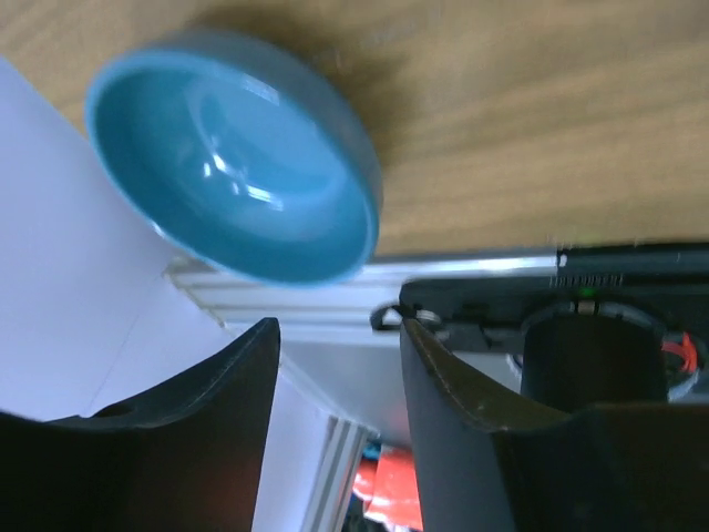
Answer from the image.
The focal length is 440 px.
Operator: Left or right: which way must the jaws travel to line up with the blue bowl @ x=229, y=144?
Robot: Left
Operator: How far past the fingertips, in the pointing direction, is the blue bowl @ x=229, y=144?
Robot: 9.0 cm
